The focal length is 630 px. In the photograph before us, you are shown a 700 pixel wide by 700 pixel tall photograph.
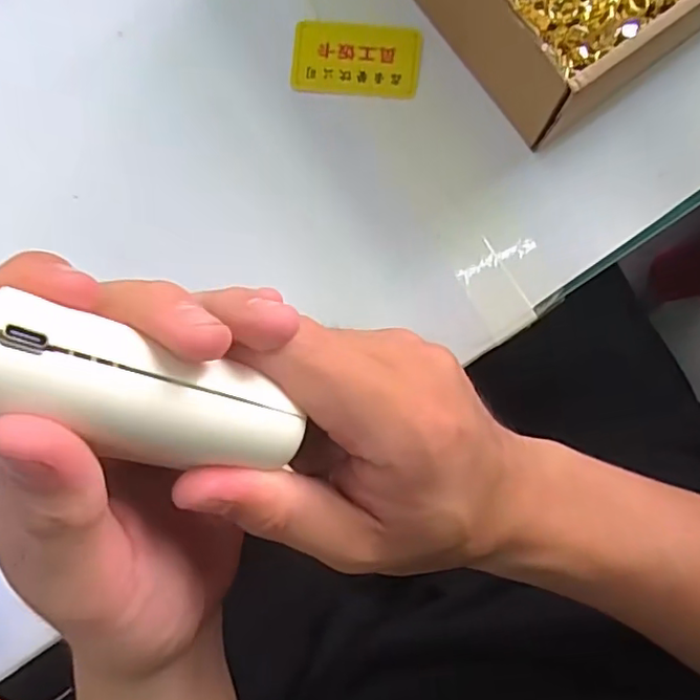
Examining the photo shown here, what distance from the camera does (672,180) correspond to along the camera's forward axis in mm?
316

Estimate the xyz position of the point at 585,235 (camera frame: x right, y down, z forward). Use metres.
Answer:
(0.118, -0.058, 0.317)

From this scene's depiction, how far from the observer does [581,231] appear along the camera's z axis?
31.8 centimetres

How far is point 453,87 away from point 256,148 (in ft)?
0.35

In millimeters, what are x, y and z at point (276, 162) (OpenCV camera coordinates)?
(-39, -99, 333)

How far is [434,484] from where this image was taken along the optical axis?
0.593ft

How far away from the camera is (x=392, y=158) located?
328mm

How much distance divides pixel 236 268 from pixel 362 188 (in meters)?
0.08

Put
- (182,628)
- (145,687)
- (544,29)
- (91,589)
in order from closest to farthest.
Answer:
1. (91,589)
2. (182,628)
3. (145,687)
4. (544,29)

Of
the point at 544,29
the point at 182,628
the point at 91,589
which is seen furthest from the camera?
the point at 544,29

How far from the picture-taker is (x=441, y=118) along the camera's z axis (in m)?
0.33

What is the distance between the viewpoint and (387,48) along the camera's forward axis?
0.33m

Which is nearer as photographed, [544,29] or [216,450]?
[216,450]

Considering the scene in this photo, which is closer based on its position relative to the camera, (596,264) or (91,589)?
(91,589)

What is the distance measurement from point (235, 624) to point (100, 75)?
36.2 centimetres

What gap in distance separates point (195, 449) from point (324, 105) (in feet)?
0.74

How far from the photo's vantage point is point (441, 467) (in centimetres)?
17.9

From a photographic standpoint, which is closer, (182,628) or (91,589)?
(91,589)

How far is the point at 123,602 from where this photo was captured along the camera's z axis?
170 mm

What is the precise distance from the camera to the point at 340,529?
186 millimetres

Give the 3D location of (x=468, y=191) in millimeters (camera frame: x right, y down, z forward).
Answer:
(61, -82, 324)

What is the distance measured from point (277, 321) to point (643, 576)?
173 millimetres

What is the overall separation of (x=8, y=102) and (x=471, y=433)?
1.035 feet
